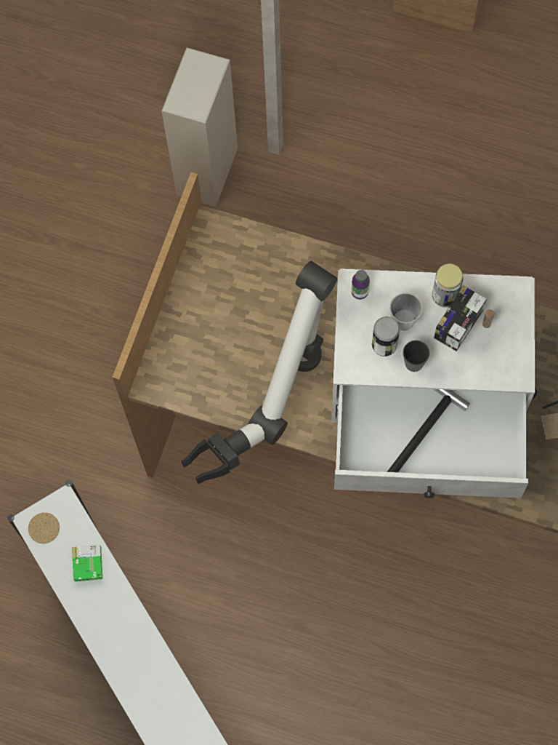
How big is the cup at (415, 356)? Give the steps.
Actual span ≈ 8.0 cm
Edge pixels: (415, 340), (415, 371)
Apparent span = 371 - 340 = 31 px
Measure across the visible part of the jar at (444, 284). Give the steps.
Actual span ≈ 7.0 cm
Edge pixels: (434, 282), (461, 288)
Apparent span = sqrt((461 - 434)^2 + (288 - 282)^2) = 28 px
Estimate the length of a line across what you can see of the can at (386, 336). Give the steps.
Actual span ≈ 6.5 cm
Edge pixels: (372, 335), (398, 337)
Apparent span = sqrt((398 - 372)^2 + (337 - 335)^2) = 26 px
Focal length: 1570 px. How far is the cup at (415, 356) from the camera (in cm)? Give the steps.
Depth = focal length * actual span / apparent span = 1570 * 8.0 / 31 = 405.2 cm
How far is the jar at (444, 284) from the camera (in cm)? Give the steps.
Depth = focal length * actual span / apparent span = 1570 * 7.0 / 28 = 392.5 cm
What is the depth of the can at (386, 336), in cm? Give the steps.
Depth = focal length * actual span / apparent span = 1570 * 6.5 / 26 = 392.5 cm
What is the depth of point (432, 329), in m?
4.068
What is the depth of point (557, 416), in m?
4.246
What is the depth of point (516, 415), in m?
4.153
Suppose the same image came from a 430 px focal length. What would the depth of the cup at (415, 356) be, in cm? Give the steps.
Depth = focal length * actual span / apparent span = 430 * 8.0 / 31 = 111.0 cm
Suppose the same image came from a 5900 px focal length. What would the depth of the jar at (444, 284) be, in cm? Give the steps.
Depth = focal length * actual span / apparent span = 5900 * 7.0 / 28 = 1475.0 cm
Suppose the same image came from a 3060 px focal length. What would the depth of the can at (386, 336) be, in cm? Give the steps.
Depth = focal length * actual span / apparent span = 3060 * 6.5 / 26 = 765.0 cm
